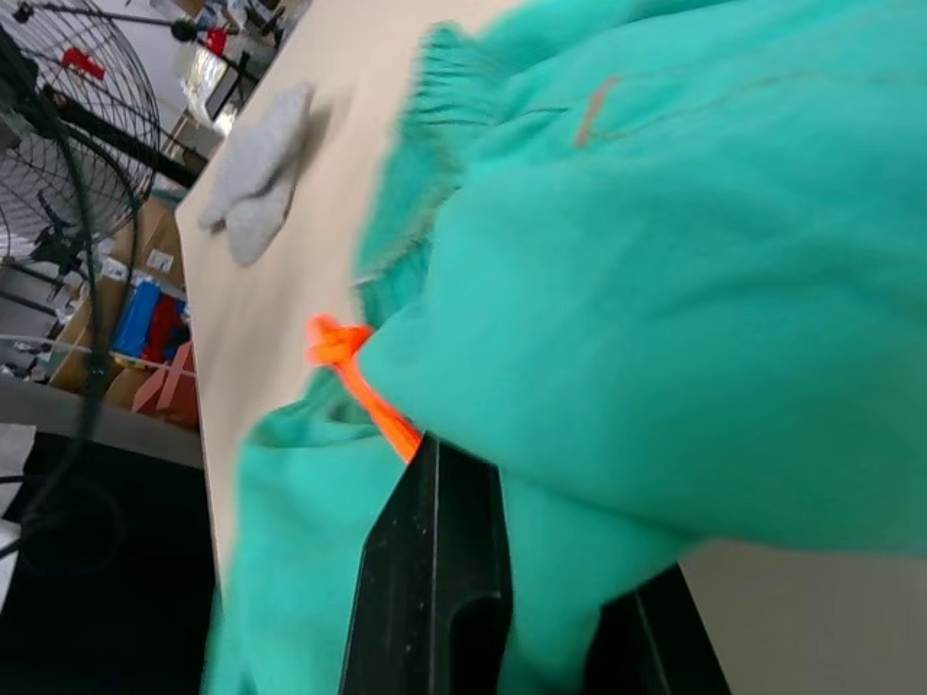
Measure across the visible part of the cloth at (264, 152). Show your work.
Physical size ~ 12.8 cm
Edges: (231, 251), (285, 92)
Apparent size = sqrt((285 - 231)**2 + (251 - 92)**2) = 168 px
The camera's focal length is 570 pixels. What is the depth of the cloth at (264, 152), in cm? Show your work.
Depth = focal length * physical size / apparent size = 570 * 12.8 / 168 = 43.4 cm
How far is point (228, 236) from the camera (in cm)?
45.4
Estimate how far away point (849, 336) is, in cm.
8.6
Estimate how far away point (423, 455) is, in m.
0.067
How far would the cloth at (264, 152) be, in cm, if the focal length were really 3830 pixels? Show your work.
Depth = focal length * physical size / apparent size = 3830 * 12.8 / 168 = 291.8 cm
